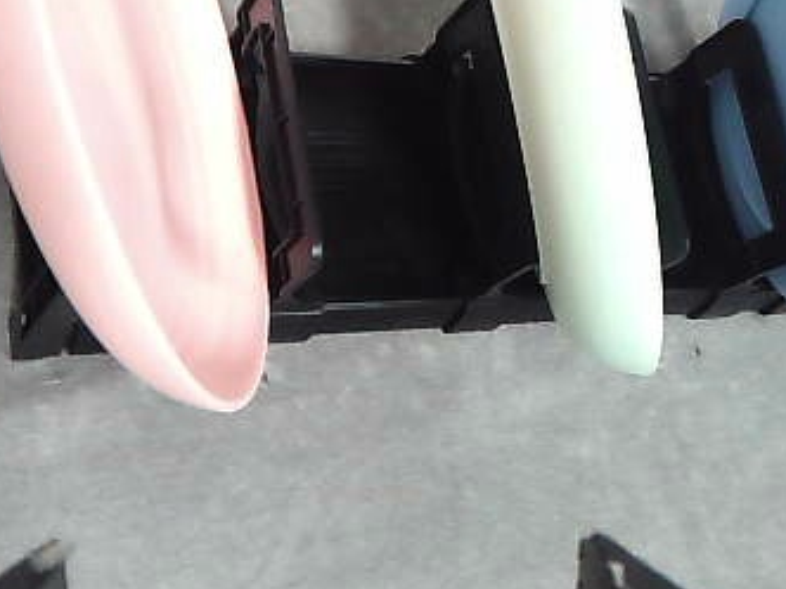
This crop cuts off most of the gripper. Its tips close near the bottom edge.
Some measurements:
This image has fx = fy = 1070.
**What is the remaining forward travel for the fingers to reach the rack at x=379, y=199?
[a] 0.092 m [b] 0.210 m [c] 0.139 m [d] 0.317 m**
d

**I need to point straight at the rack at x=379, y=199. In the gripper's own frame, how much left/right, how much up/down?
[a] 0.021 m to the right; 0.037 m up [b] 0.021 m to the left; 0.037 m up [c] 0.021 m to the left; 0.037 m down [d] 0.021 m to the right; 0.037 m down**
d

